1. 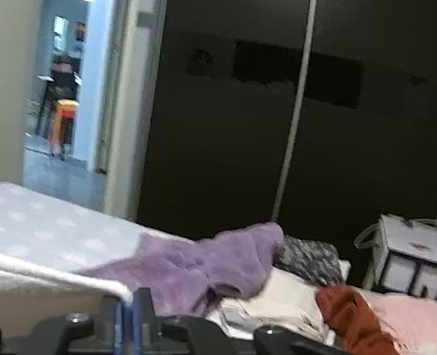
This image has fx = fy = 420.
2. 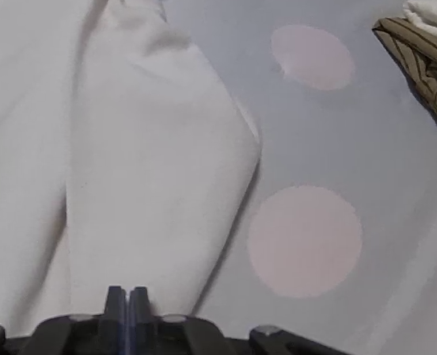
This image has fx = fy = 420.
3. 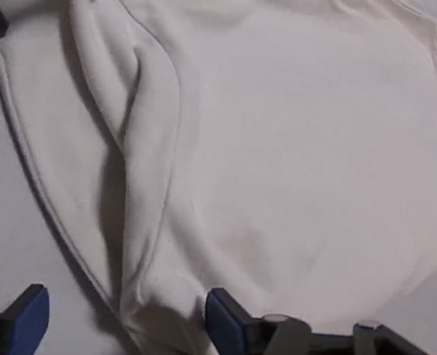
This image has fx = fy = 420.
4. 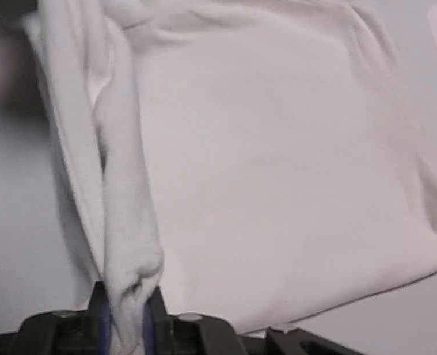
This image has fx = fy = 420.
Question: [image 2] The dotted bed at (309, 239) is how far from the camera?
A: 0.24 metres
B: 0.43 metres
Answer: A

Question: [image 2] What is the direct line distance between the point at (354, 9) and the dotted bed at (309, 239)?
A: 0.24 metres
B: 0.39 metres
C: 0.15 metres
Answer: A

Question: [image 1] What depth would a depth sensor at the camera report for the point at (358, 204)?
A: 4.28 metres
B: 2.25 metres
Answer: B

